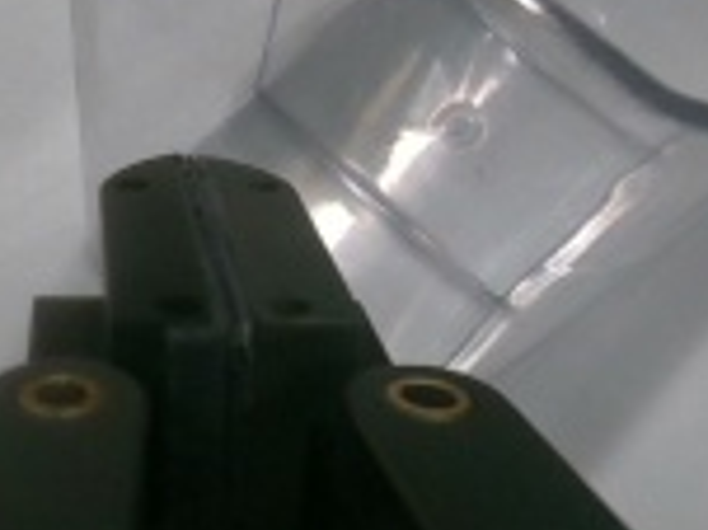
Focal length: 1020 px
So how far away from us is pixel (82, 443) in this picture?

Roughly 7.2cm.

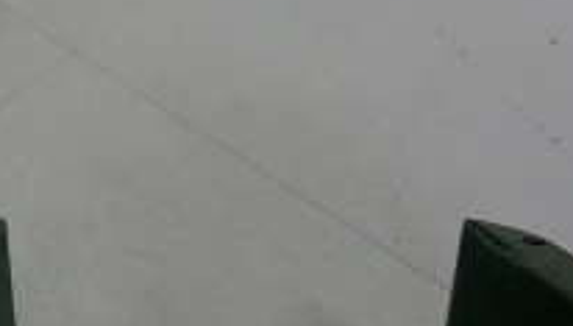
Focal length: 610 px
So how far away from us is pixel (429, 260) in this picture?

Roughly 14.0cm.

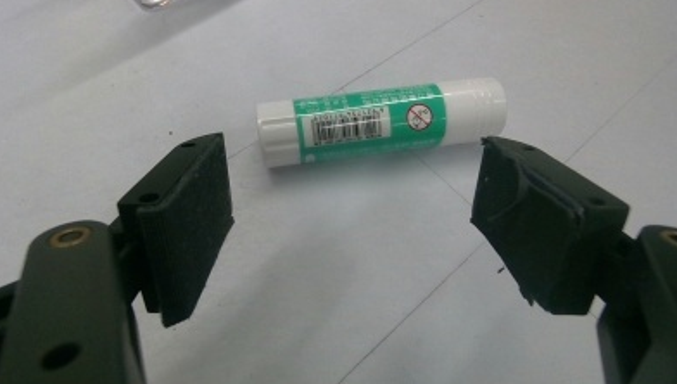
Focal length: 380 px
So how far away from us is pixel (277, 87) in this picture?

Roughly 17.5cm.

